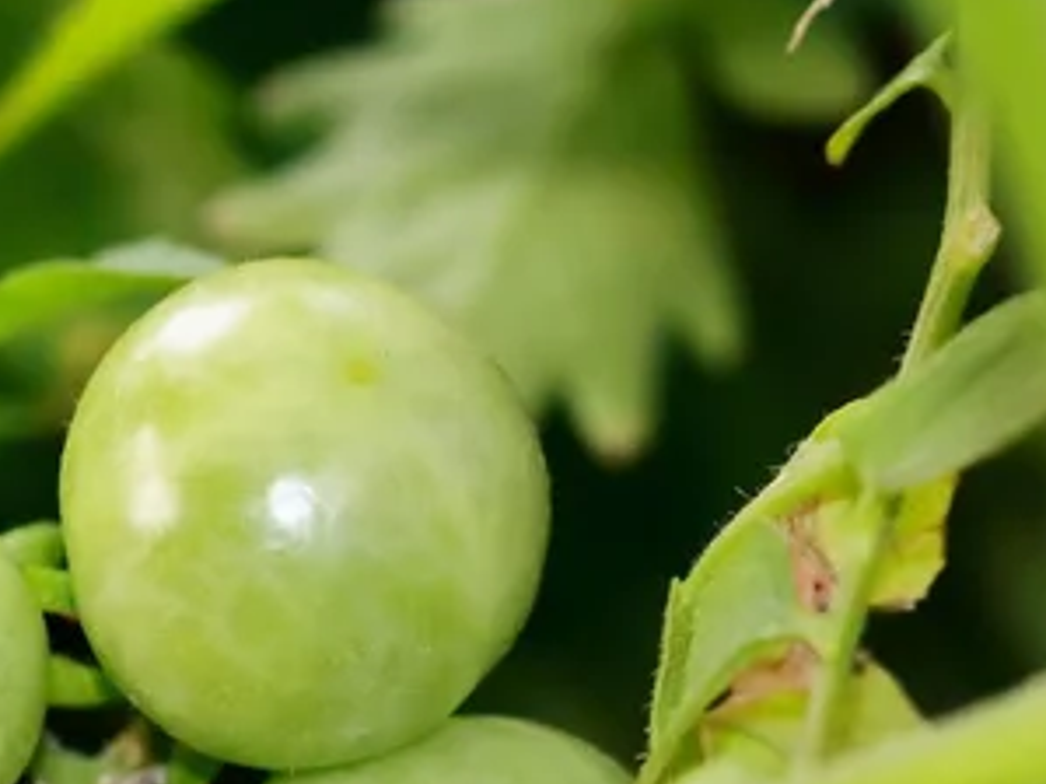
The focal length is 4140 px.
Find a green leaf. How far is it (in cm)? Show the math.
Pixel: (516, 180)
Edges: (376, 47), (718, 362)
Size in the image = sqrt((718 - 376)^2 + (362 - 47)^2) = 465 px
Actual size: about 2.7 cm
Depth = focal length * actual size / size in the image = 4140 * 2.7 / 465 = 24.0 cm
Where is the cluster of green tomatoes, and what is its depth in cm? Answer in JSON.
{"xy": [239, 642], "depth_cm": 16.5}
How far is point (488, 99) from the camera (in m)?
0.24
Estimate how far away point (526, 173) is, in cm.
23.9
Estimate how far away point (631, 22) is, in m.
0.24
